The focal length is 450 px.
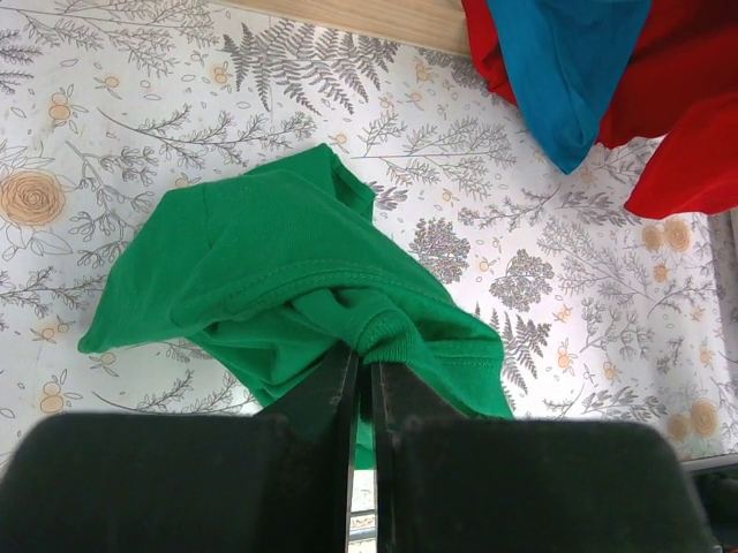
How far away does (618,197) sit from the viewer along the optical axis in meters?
0.482

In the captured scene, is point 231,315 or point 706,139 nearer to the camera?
point 231,315

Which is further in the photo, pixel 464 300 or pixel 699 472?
pixel 699 472

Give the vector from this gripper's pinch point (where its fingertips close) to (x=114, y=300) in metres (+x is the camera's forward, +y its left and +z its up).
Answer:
(0.112, 0.147, 0.008)

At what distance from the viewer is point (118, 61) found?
0.333 m

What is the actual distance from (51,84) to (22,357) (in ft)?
0.632

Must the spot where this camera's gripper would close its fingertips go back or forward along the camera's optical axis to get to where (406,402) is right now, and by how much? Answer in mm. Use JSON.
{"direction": "back", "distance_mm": 62}

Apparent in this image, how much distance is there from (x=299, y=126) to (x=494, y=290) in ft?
0.740

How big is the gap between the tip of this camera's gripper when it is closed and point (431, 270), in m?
0.255

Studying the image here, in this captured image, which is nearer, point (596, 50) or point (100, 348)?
point (100, 348)

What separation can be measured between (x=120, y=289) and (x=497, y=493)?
0.894ft

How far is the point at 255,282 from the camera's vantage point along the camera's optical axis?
15.0 cm

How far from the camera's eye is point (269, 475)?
0.035m

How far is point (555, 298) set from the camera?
1.430 ft

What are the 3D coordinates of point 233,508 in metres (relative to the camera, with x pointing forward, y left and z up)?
(0.030, 0.009, -0.016)

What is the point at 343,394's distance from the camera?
9.1 centimetres

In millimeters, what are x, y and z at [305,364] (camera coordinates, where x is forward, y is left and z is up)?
(145, 22, -27)

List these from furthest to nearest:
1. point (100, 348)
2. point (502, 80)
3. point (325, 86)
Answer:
point (502, 80) > point (325, 86) > point (100, 348)

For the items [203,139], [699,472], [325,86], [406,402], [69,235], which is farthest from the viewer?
[699,472]

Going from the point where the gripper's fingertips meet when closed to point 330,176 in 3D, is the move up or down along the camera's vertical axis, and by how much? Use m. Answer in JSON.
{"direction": "up", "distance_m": 0.100}

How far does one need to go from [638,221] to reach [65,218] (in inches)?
21.12

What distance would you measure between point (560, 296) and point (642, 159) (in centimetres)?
20.5

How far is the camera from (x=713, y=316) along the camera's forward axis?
0.506 m

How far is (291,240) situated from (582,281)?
0.371 metres

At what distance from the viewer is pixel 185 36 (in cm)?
35.2

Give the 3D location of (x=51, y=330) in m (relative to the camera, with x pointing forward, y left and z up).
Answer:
(0.297, 0.215, -0.032)

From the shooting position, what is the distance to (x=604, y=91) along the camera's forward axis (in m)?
0.413
